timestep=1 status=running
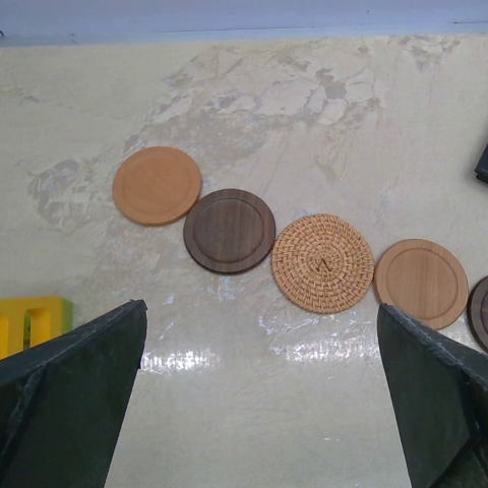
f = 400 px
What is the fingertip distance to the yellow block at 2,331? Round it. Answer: That's about 21 cm.
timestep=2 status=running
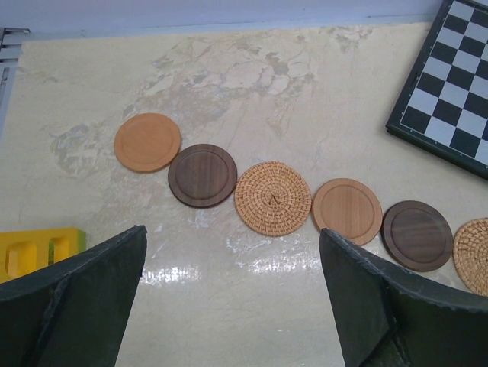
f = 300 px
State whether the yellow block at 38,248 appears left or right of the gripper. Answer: Left, no doubt.
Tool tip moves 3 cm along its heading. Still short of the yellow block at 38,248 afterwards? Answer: yes
